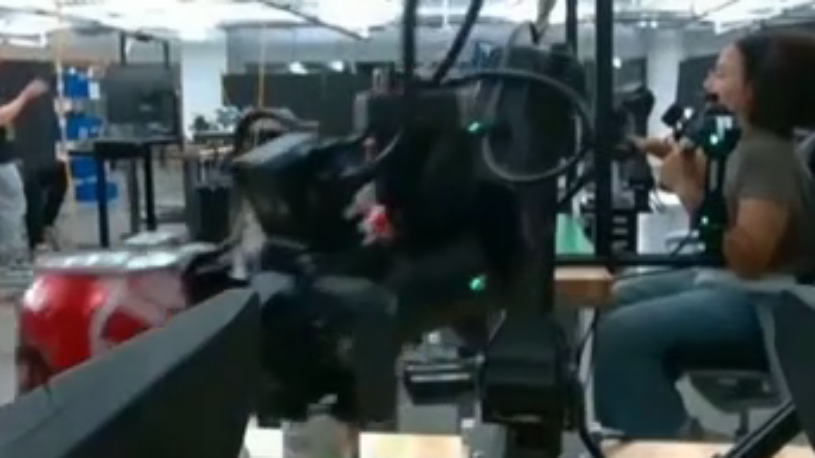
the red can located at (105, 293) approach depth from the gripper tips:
215 mm.
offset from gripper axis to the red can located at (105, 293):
Left: 171 mm; down: 108 mm.
